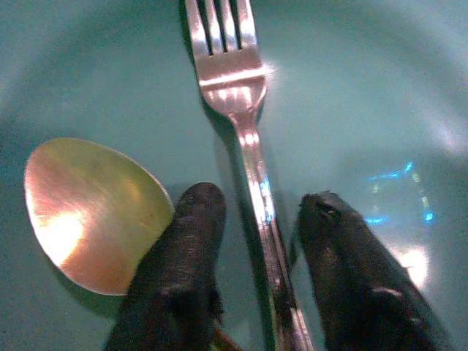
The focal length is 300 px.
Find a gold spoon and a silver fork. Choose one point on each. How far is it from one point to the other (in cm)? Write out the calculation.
Gold spoon: pixel (88, 212), depth: about 9.2 cm
Silver fork: pixel (241, 118), depth: about 10.1 cm
Gap across the image: about 5.7 cm
Depth gap = 10.1 - 9.2 = 0.9 cm
Straight-line distance = sqrt(gap across the image^2 + depth gap^2) = sqrt(5.7^2 + 0.9^2) = 5.8 cm
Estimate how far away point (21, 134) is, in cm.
10.4
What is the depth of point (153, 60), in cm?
11.5
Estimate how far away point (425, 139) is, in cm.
11.3
